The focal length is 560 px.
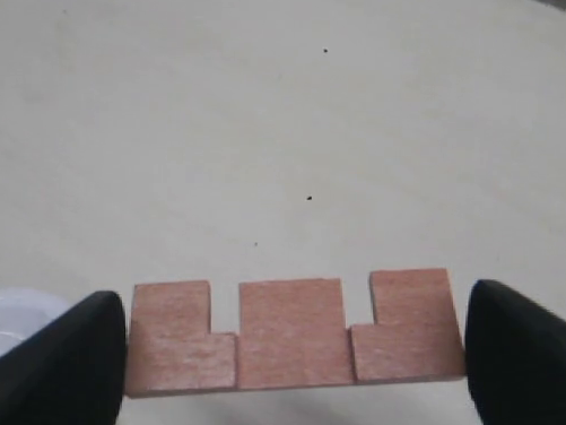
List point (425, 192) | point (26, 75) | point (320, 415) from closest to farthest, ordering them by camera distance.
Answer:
point (320, 415)
point (425, 192)
point (26, 75)

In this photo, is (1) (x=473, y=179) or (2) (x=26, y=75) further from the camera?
(2) (x=26, y=75)

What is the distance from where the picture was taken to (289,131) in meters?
0.256

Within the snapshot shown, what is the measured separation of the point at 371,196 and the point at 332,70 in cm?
7.9

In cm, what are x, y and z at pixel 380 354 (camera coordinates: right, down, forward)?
(2.2, 3.2, 12.7)

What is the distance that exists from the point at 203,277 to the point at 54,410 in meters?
0.125

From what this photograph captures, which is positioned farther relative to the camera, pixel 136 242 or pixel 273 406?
pixel 136 242

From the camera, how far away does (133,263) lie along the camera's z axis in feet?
0.707

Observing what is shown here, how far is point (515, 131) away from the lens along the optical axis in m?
0.261

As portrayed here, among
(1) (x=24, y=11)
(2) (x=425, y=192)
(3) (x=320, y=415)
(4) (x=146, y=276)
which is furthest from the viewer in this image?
(1) (x=24, y=11)

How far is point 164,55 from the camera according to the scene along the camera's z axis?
0.927 feet

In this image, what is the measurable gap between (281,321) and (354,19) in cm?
21.9

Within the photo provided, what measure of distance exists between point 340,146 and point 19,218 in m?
0.139

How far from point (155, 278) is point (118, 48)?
0.137 m

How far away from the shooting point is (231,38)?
0.958 ft

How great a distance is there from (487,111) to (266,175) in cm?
11.3

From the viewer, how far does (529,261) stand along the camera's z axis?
0.222 meters

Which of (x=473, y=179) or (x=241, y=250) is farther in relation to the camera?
(x=473, y=179)

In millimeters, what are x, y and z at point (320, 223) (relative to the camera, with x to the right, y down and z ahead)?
(15, 4, 229)

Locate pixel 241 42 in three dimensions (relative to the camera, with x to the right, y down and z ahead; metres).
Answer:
(-0.022, -0.090, 0.291)

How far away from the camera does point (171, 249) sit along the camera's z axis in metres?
0.220

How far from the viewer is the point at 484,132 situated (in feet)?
0.852

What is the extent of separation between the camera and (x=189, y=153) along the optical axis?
0.811 ft
